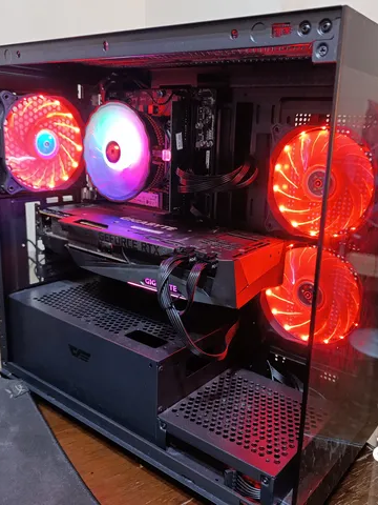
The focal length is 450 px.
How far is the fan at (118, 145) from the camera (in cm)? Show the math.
Edges: (122, 102), (122, 202)
Real span ≈ 12.9 cm
Span in the image = 202 - 102 = 100 px
Depth = focal length * real span / span in the image = 450 * 12.9 / 100 = 58.0 cm
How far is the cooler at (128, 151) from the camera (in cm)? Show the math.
Edges: (122, 101), (122, 202)
Real span ≈ 12.9 cm
Span in the image = 202 - 101 = 101 px
Depth = focal length * real span / span in the image = 450 * 12.9 / 101 = 57.5 cm
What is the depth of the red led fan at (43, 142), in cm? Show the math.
Edges: (42, 93), (42, 192)
Real span ≈ 12.7 cm
Span in the image = 192 - 93 = 99 px
Depth = focal length * real span / span in the image = 450 * 12.7 / 99 = 57.7 cm
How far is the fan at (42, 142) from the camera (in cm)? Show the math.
Edges: (42, 93), (42, 192)
Real span ≈ 12.7 cm
Span in the image = 192 - 93 = 99 px
Depth = focal length * real span / span in the image = 450 * 12.7 / 99 = 57.7 cm
